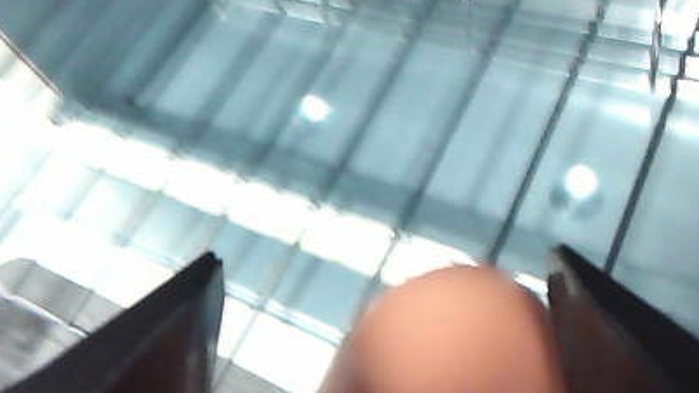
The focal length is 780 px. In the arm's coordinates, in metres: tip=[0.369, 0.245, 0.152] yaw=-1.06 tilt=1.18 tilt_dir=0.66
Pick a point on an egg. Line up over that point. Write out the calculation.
Egg: at (435, 386)
Going straight down, the gripper lands at: (400, 290)
Error right in the image ≈ 0.005 m
Error up in the image ≈ -0.018 m
Image right, in the arm's axes = (cos(yaw), sin(yaw)) = (cos(-1.06), sin(-1.06)) = (0.489, -0.872)
Image up, in the arm's axes = (-sin(yaw), cos(yaw)) = (0.872, 0.489)
Move = error right × image right + error up × image up = 0.005 × (0.489, -0.872) + (-0.018) × (0.872, 0.489) = (-0.013, -0.013) m
Target = tip + move = (0.369, 0.245) + (-0.013, -0.013) = (0.356, 0.232) m
Length of the move = √((-0.013)² + (-0.013)²) = 0.018 m
Lined up before the move (within 0.02 m)? 0.018 < 0.02, so yes
